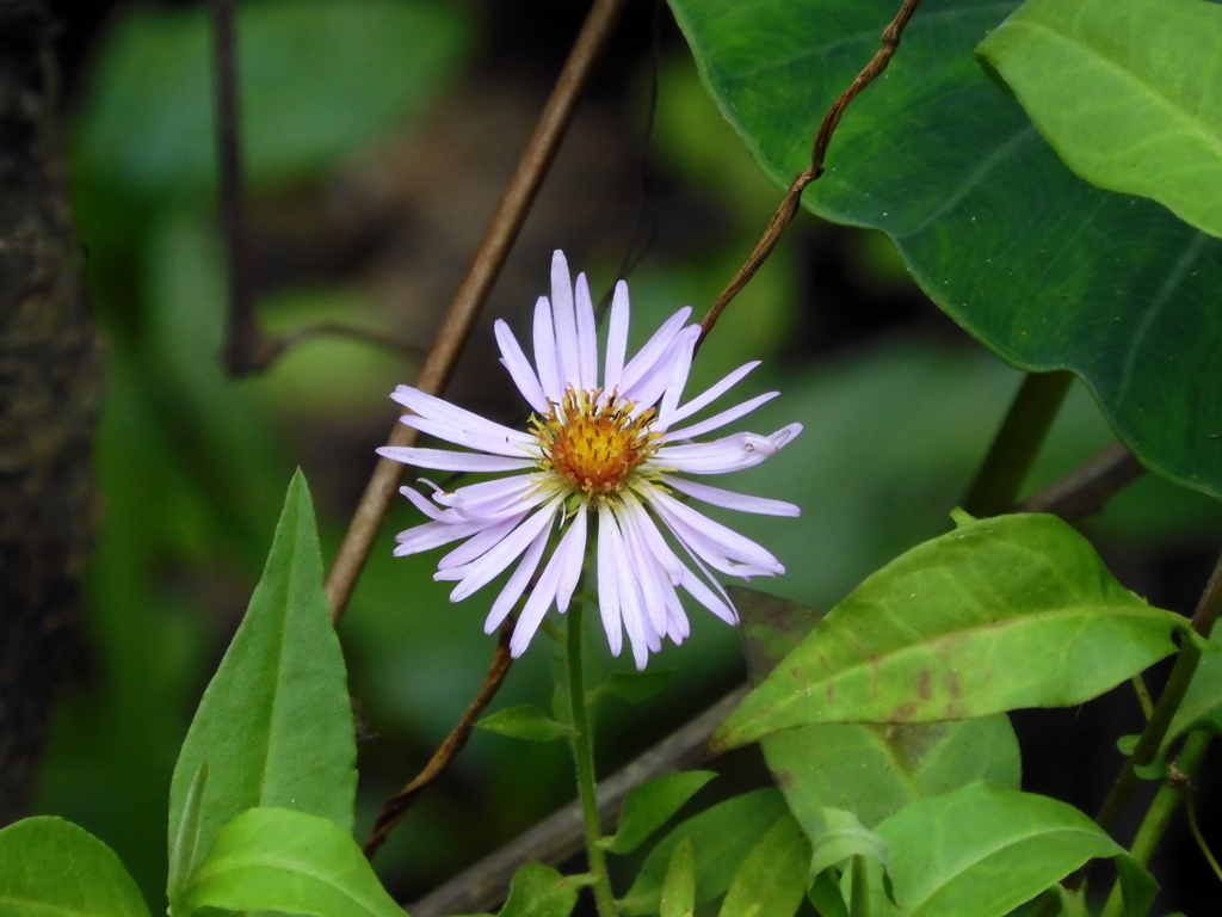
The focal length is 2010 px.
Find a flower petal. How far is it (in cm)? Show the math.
Position in the image: (452, 459)
Edge pixels: (374, 450), (532, 466)
Span in the image = √((532 − 374)² + (466 − 450)²) = 159 px
Actual span ≈ 1.4 cm
Depth = focal length × actual span / span in the image = 2010 × 1.4 / 159 = 17.7 cm
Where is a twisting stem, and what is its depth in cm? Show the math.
Position in the image: (445, 748)
Edge pixels: (366, 855), (516, 617)
Span in the image = √((516 − 366)² + (855 − 617)²) = 281 px
Actual span ≈ 2.6 cm
Depth = focal length × actual span / span in the image = 2010 × 2.6 / 281 = 18.6 cm
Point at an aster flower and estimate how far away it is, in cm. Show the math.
Position in the image: (594, 475)
Edge pixels: (393, 395), (781, 567)
Span in the image = √((781 − 393)² + (567 − 395)²) = 424 px
Actual span ≈ 3.8 cm
Depth = focal length × actual span / span in the image = 2010 × 3.8 / 424 = 18.0 cm
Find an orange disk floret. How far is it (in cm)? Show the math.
Position in the image: (596, 442)
Edge pixels: (535, 434), (656, 448)
Span in the image = √((656 − 535)² + (448 − 434)²) = 122 px
Actual span ≈ 1.1 cm
Depth = focal length × actual span / span in the image = 2010 × 1.1 / 122 = 18.1 cm
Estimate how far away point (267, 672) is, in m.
0.164
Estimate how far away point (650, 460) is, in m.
0.182
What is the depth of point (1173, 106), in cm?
16.1
